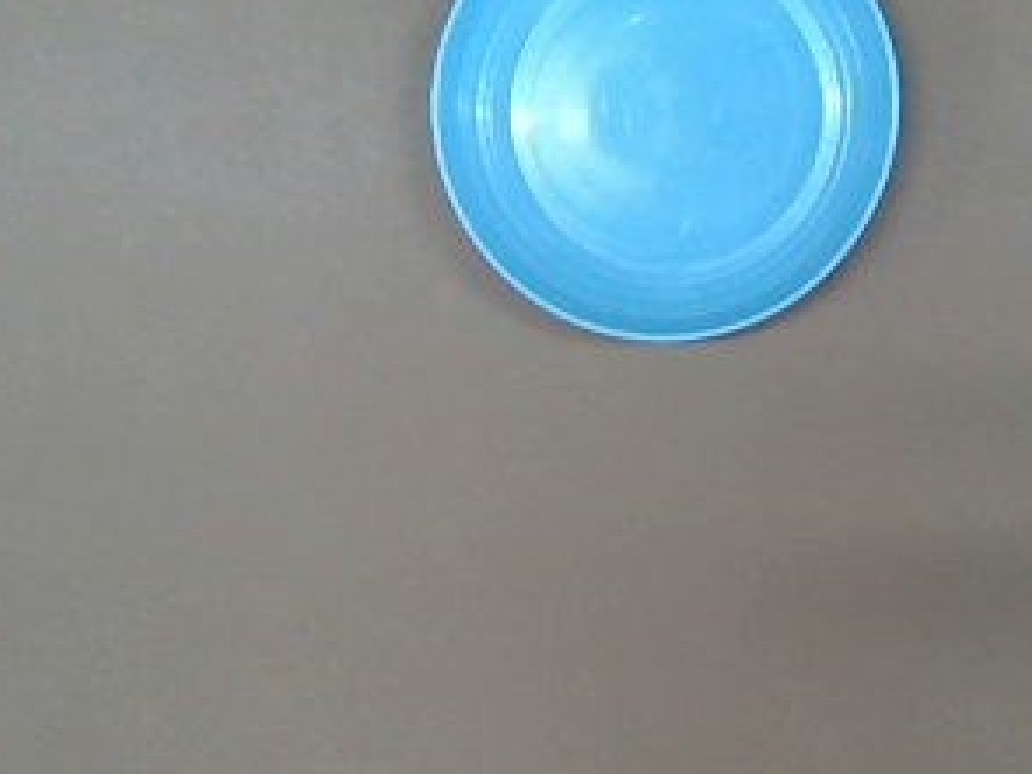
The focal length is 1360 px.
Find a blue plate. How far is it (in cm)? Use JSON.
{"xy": [666, 103], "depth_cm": 59.2}
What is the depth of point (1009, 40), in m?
0.595
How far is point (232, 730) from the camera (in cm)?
63.2
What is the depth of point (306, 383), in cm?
61.6
